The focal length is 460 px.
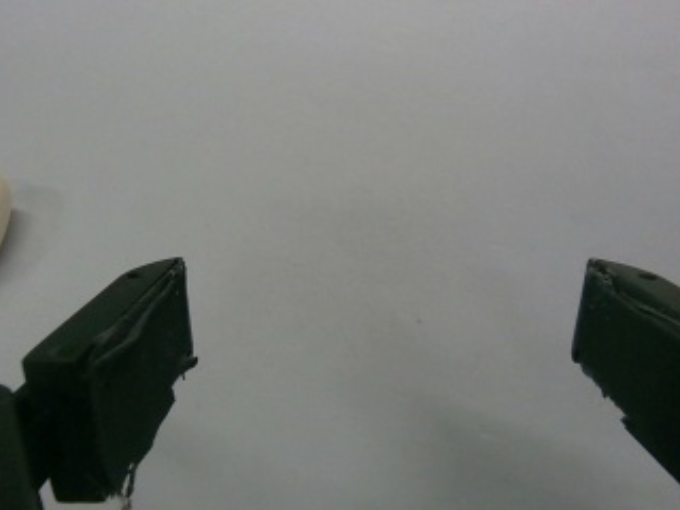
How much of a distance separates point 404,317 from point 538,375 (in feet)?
0.146

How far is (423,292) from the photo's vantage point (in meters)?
0.160

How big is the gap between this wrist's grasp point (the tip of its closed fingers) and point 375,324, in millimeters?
44

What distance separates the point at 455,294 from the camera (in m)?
0.159

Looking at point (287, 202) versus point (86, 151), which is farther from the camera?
point (86, 151)

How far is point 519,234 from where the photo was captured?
17.4 centimetres

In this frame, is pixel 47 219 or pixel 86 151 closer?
pixel 47 219

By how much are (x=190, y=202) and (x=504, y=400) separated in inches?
5.42

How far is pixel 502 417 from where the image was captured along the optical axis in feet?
0.440

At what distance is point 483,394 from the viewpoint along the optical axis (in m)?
0.138

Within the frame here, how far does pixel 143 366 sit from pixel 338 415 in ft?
0.247

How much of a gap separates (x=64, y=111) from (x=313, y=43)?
0.134 meters

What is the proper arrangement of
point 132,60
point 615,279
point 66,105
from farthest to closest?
point 132,60 > point 66,105 > point 615,279

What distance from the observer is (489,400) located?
137 mm

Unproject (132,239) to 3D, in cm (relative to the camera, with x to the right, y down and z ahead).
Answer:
(-8.0, -0.6, 17.9)

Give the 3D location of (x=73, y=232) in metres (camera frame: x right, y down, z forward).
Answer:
(-0.105, -0.009, 0.182)

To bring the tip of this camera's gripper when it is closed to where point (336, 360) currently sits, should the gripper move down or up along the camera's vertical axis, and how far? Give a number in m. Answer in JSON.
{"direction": "down", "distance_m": 0.027}

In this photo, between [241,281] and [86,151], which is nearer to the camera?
[241,281]

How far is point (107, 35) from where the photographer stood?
27.7cm

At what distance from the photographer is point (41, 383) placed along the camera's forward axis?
0.061 meters

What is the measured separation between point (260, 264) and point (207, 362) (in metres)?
0.040

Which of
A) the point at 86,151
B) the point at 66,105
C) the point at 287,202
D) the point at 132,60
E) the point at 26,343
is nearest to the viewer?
the point at 26,343

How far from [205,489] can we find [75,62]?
245mm

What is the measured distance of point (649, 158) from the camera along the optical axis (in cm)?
19.6

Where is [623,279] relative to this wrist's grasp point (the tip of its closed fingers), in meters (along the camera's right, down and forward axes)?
(0.040, -0.002, -0.032)

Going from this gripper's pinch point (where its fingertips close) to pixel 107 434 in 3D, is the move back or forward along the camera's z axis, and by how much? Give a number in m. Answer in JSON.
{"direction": "back", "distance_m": 0.048}

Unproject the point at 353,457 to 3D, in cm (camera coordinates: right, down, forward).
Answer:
(0.4, 5.7, 12.9)
